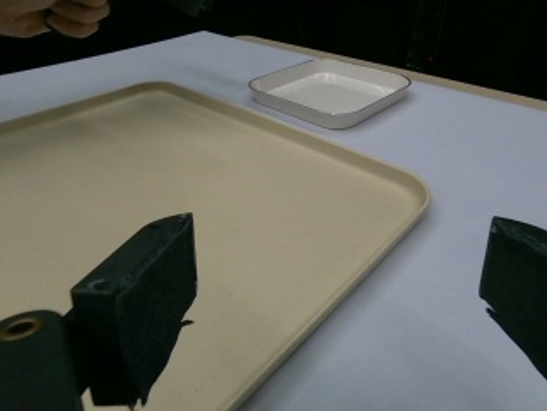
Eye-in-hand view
Is the dish at x=329, y=91 in excess of 660 millimetres from the lens? no
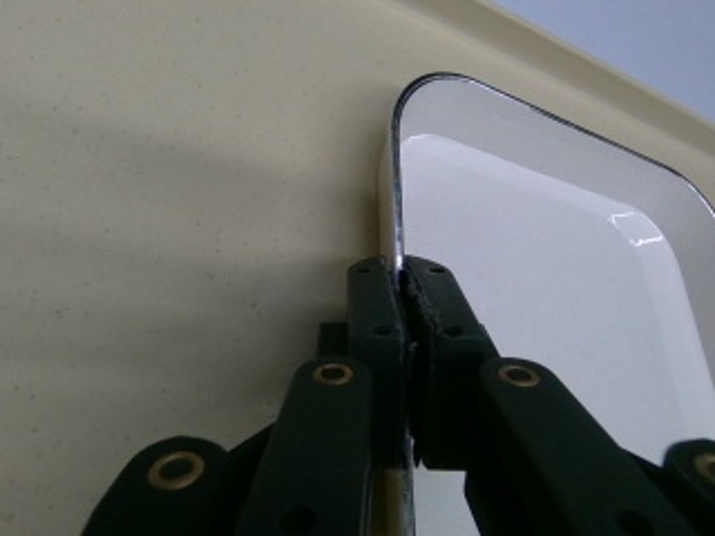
Is point x=602, y=450 in excess of 30 millimetres from the lens? yes
